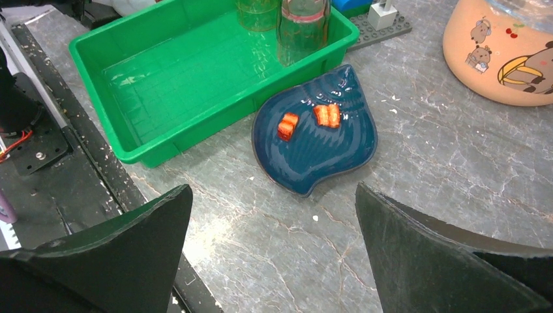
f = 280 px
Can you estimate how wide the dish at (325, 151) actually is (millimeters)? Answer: 169 millimeters.
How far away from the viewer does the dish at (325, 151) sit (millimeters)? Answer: 382 millimeters.
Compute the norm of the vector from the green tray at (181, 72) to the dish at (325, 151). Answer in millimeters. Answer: 273 millimeters.
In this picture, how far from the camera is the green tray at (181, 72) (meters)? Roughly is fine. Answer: 0.47 meters.
